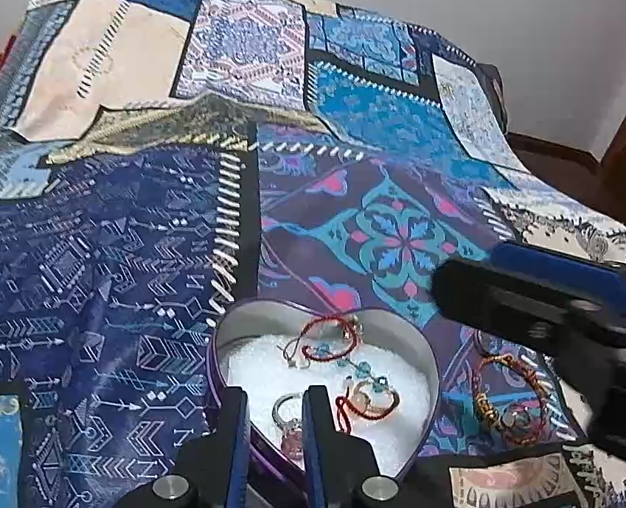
<question>Give me the direct distance from point (x=478, y=353) to point (x=237, y=25).
A. 58 cm
B. 120 cm</question>
<answer>A</answer>
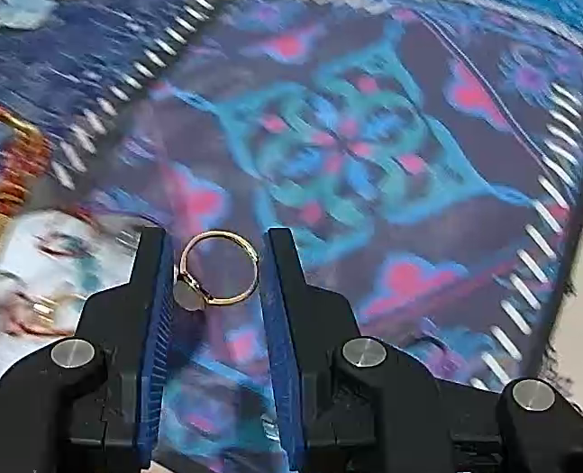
<question>Give me the direct distance from point (x=154, y=26) to point (x=564, y=280).
A. 24 cm
B. 12 cm</question>
<answer>A</answer>
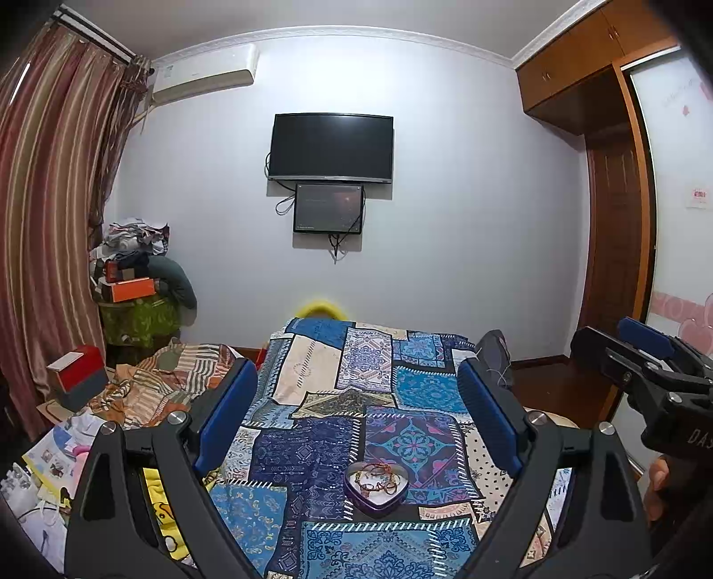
<question>Give me the direct distance from point (x=532, y=299) to point (x=528, y=348).
A. 64 cm
B. 18 cm
C. 28 cm
D. 42 cm</question>
<answer>D</answer>
